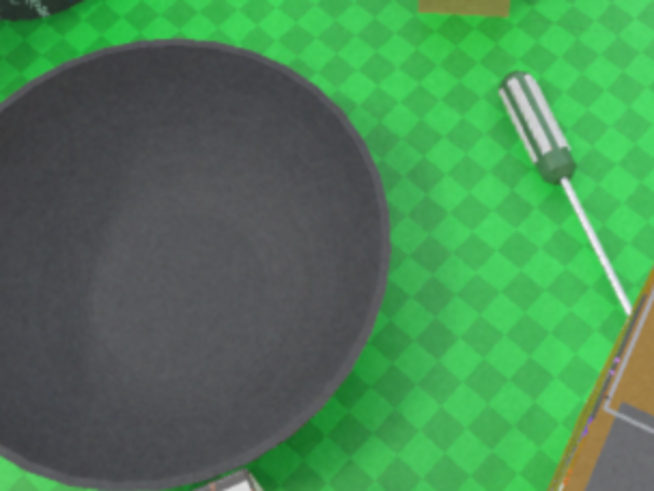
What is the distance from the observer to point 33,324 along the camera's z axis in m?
0.413

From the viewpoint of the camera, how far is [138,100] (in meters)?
0.422

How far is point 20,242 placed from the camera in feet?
1.371

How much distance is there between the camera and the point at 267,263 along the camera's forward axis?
0.421 meters

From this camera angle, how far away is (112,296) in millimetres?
422
